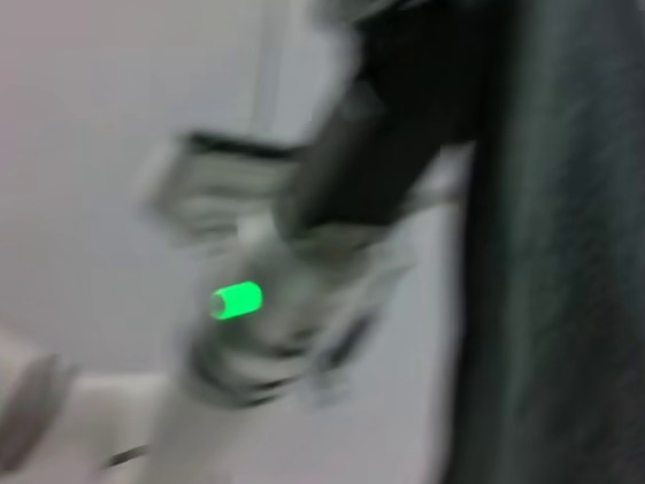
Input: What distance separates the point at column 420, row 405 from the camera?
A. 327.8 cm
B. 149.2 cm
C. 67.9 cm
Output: C. 67.9 cm
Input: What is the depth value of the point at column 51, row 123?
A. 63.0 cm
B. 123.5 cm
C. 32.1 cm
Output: A. 63.0 cm
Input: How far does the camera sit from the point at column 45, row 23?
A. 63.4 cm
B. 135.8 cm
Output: A. 63.4 cm
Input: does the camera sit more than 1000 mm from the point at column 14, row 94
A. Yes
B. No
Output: B. No
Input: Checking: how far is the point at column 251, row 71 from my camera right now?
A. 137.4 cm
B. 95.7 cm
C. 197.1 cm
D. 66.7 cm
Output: D. 66.7 cm
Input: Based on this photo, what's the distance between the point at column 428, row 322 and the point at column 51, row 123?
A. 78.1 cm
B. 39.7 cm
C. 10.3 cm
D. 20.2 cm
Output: B. 39.7 cm
